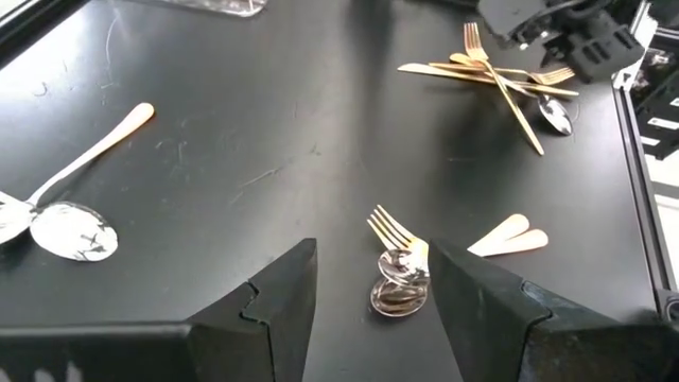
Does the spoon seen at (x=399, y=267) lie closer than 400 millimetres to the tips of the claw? Yes
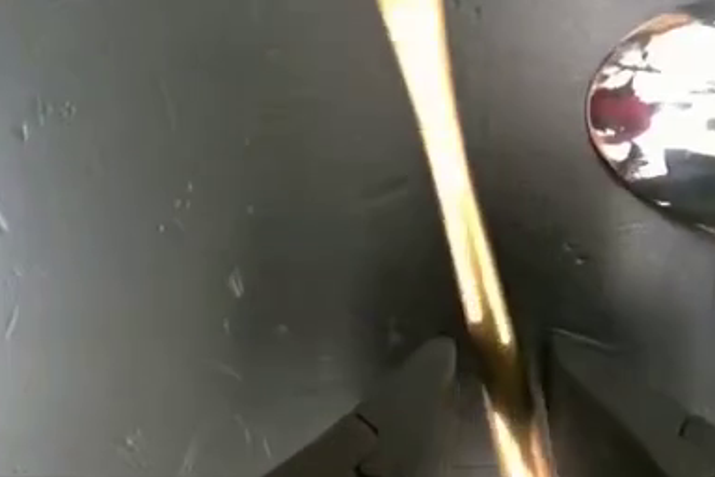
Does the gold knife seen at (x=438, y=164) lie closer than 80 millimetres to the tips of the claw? Yes
